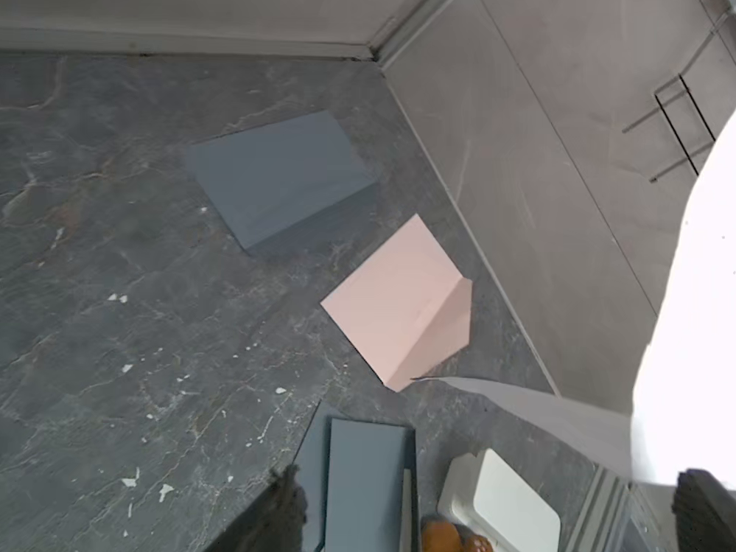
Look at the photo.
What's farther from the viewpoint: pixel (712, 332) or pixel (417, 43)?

pixel (417, 43)

